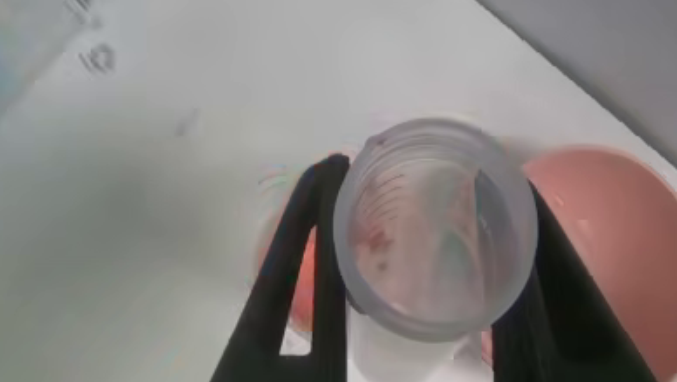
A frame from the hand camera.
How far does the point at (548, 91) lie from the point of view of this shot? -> About 39.7 cm.
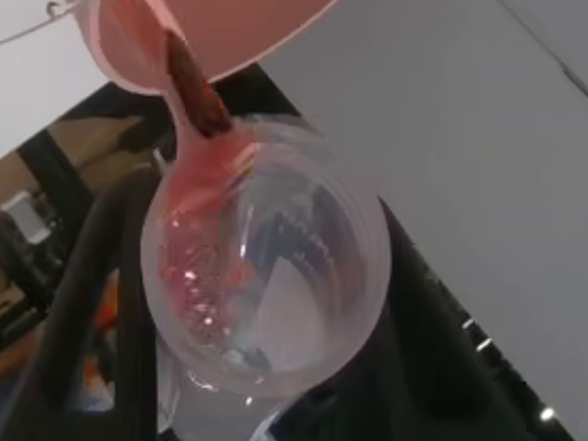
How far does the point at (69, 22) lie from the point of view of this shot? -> About 30.0 cm.
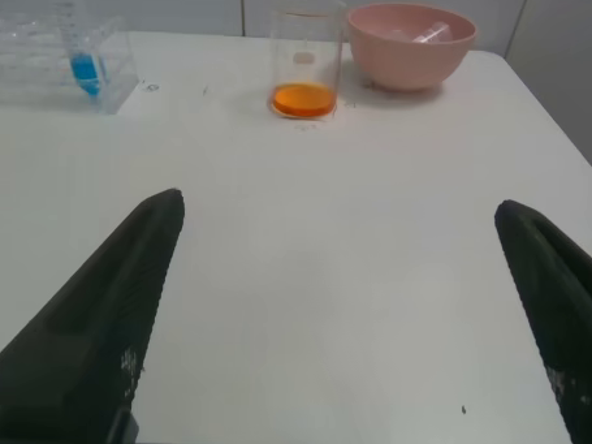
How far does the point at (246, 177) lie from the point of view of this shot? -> About 37.0 cm.
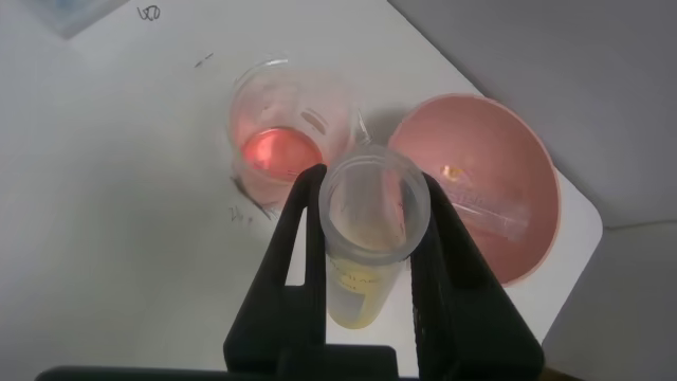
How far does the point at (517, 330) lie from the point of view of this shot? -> About 6.7 cm.
